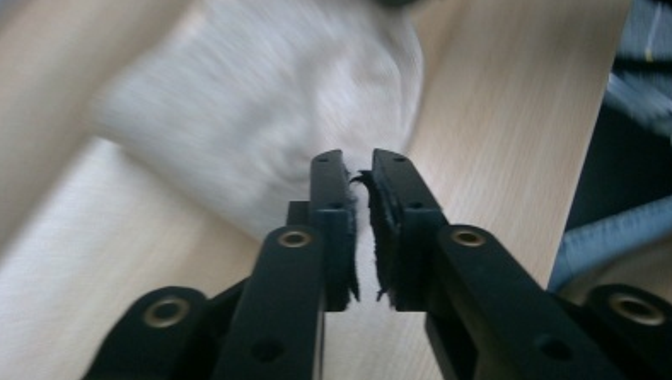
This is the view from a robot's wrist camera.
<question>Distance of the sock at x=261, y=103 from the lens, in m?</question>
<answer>0.120 m</answer>
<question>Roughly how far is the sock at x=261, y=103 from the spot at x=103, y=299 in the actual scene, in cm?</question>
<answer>8.0 cm</answer>
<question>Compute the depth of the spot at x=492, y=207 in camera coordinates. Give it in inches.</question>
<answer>6.4 in</answer>
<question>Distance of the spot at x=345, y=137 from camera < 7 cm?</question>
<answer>no</answer>
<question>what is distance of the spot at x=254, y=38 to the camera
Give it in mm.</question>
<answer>133 mm</answer>
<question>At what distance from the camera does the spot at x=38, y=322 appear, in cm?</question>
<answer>10.9 cm</answer>
